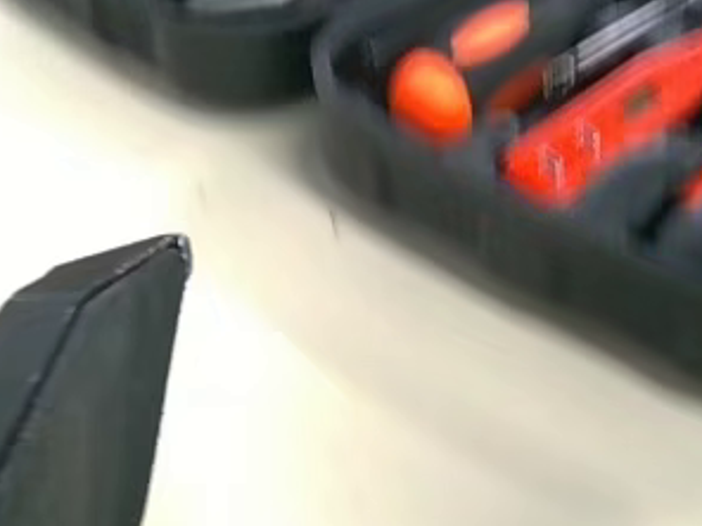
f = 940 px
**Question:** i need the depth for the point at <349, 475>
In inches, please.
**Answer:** 6.0 in.

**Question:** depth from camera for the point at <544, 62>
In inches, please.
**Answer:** 9.0 in.

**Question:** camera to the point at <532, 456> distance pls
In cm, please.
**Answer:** 15.5 cm.

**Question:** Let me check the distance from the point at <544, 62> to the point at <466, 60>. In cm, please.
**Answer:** 2.4 cm.

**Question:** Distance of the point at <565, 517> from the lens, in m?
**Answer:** 0.146 m.

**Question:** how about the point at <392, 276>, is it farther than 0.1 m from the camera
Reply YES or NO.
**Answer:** YES.

